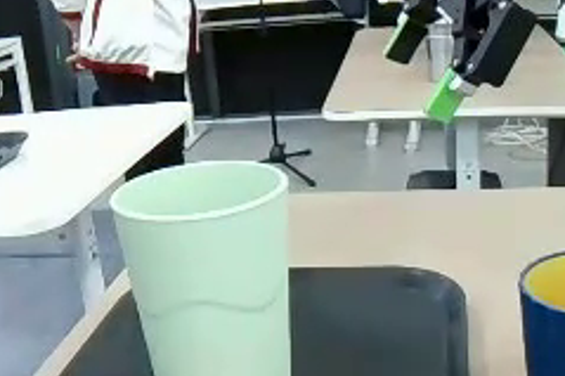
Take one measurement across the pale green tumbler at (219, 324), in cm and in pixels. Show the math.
True size ≈ 7.2 cm
Endpoints: (143, 326), (287, 323)
Apparent size = √((287 − 143)² + (326 − 323)²) = 144 px
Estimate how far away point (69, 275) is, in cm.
306.1
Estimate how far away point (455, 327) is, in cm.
57.7
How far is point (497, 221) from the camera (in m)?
0.784
